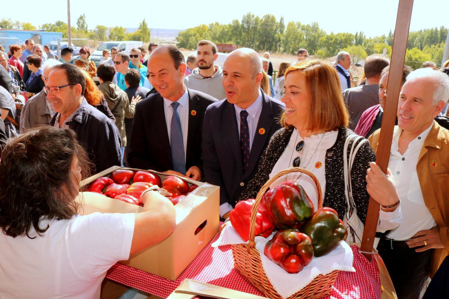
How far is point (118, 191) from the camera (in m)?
1.584
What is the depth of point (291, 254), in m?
1.060
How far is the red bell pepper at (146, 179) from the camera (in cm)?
173.8
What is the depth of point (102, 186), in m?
1.673
